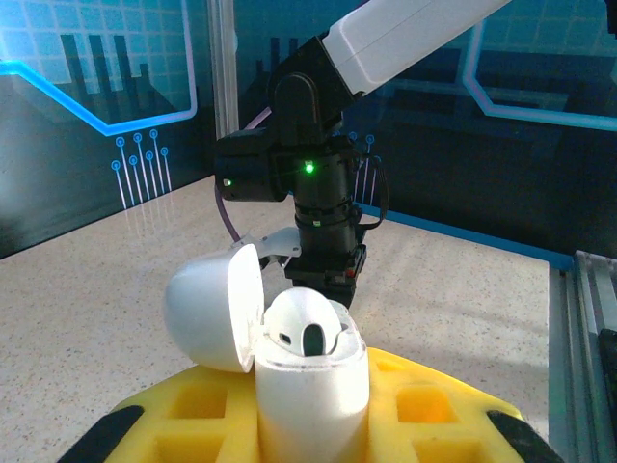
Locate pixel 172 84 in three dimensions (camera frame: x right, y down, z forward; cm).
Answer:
(-26.7, -28.7, 73.1)

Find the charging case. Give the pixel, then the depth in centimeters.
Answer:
[310,387], 5.7 centimeters

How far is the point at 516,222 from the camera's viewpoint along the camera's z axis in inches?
25.49

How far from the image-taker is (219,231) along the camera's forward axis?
2.109 ft

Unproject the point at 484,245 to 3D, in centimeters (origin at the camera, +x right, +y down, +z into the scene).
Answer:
(29.5, 2.4, 62.6)

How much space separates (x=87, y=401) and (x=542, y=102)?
0.70 m

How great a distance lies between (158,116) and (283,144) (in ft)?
1.69

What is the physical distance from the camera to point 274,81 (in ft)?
0.98

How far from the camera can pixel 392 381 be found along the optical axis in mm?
70

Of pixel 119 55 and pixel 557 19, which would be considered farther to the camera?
pixel 119 55

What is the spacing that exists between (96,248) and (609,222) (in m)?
0.80

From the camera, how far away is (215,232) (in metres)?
0.64

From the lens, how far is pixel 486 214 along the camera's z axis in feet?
2.19

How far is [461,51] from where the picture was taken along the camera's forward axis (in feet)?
1.94

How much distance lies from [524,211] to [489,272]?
6.22 inches

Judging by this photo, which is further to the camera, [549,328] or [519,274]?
[519,274]

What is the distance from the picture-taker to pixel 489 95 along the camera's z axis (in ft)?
1.96

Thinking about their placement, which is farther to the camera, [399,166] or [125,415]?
[399,166]
